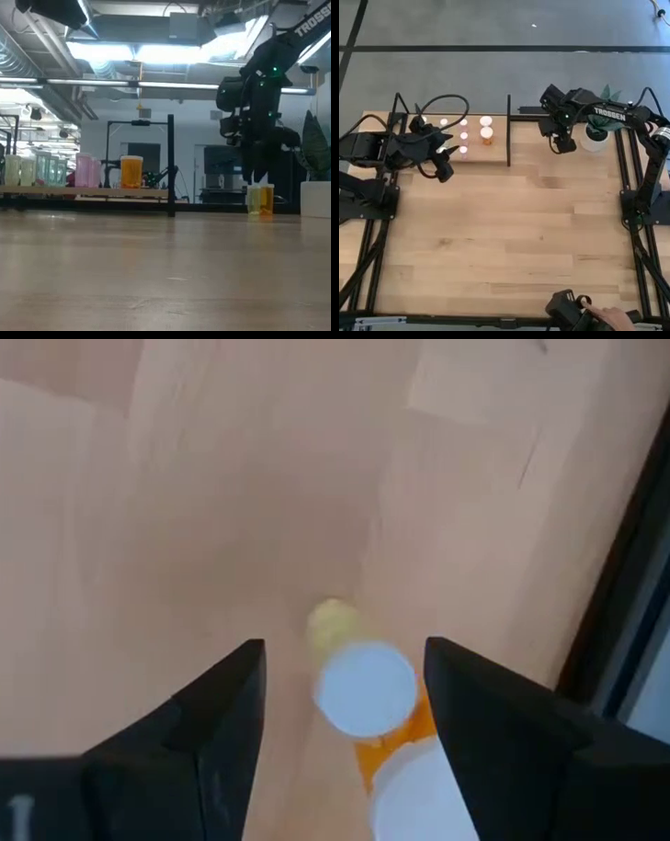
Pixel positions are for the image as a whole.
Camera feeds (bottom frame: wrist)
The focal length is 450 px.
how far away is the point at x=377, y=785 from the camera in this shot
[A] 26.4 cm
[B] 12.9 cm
B
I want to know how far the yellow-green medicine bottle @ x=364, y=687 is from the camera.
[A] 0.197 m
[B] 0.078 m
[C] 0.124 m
C
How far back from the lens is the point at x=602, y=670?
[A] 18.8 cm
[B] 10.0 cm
A
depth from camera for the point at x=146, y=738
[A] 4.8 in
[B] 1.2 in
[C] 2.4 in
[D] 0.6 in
C
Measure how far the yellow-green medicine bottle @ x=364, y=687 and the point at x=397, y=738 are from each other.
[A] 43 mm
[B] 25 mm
B
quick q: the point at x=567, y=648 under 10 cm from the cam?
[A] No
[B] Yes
A
